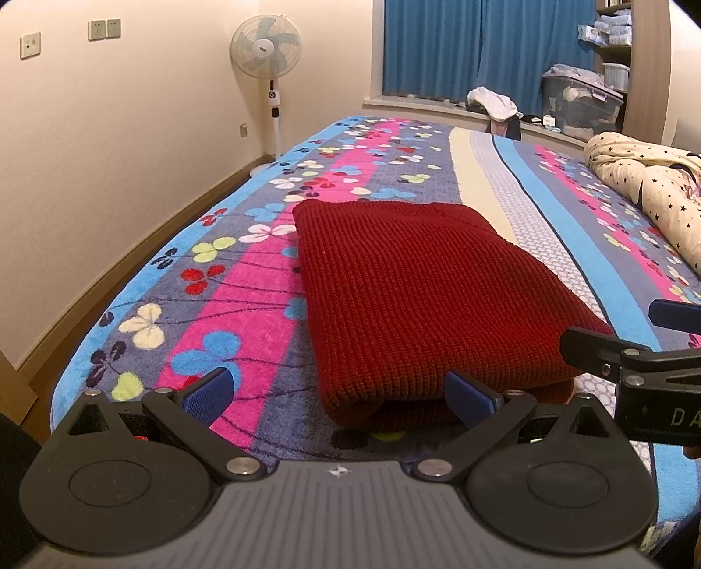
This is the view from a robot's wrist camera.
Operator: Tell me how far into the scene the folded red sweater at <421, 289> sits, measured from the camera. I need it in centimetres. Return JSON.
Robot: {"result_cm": 24.0}
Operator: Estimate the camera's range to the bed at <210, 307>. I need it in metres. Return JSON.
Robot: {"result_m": 0.333}
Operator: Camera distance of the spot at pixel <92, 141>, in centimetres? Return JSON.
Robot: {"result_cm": 85.0}
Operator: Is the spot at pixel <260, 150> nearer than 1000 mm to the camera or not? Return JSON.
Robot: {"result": false}
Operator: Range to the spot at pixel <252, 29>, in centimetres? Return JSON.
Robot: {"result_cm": 136.9}
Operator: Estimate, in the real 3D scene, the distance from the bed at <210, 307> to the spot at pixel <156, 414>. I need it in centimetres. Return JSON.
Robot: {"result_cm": 27.6}
